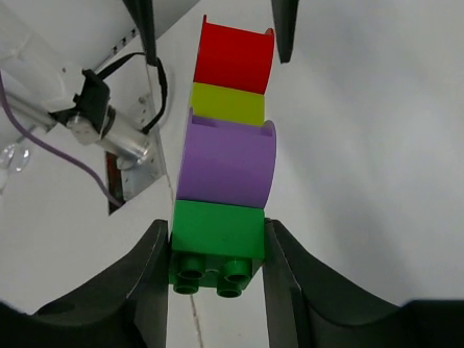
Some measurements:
Input: What would the yellow-green brick measure tip to tip in millimetres? No need to be exact. Format: JSON
Output: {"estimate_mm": 31}
